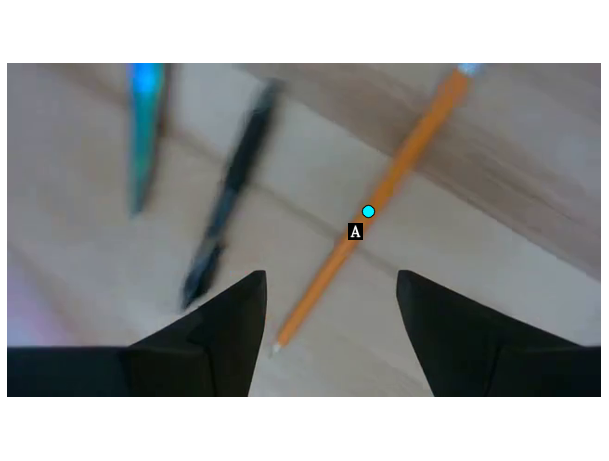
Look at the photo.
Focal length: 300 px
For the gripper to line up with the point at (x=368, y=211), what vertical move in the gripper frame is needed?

0.017 m up.

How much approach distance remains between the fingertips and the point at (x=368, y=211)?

0.037 m.

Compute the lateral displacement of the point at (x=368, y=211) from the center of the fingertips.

0.018 m to the right.

